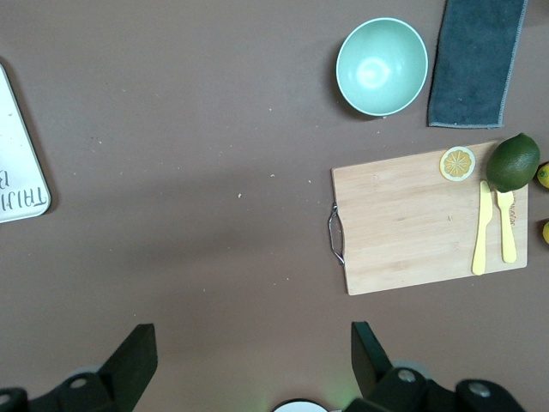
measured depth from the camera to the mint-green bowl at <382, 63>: 517 mm
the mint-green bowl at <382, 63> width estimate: 133 mm
